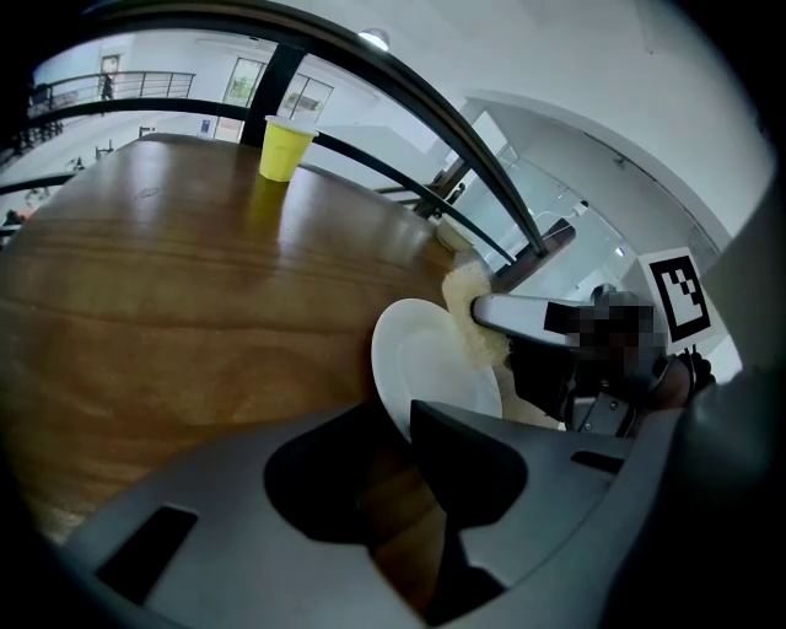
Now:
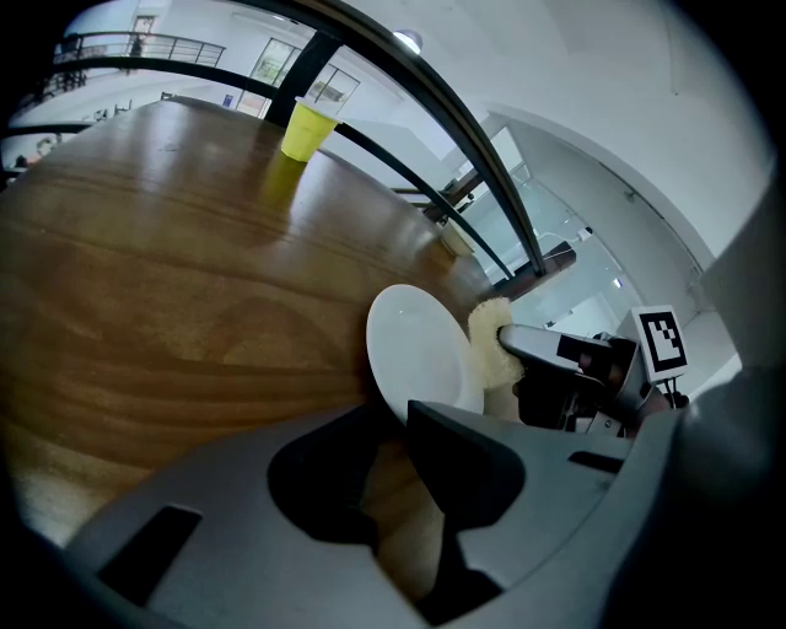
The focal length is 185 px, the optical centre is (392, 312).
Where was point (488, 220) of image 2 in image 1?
[481, 206]
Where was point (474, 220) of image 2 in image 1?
[467, 209]
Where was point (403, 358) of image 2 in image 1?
[414, 379]
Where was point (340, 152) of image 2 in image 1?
[322, 164]
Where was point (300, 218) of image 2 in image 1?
[289, 246]
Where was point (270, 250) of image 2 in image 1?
[262, 290]
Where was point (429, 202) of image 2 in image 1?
[418, 198]
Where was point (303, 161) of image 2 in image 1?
[285, 181]
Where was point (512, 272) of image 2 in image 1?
[513, 256]
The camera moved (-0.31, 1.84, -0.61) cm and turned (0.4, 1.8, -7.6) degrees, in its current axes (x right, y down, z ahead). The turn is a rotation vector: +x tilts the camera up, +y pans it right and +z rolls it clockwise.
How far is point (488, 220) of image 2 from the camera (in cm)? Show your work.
Same point in image 1: (481, 206)
Lens distortion: too large to triangulate
Depth by eye ~ 335.5 cm
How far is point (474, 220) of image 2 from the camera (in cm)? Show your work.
Same point in image 1: (467, 209)
Lens distortion: too large to triangulate
Depth by eye ~ 351.8 cm
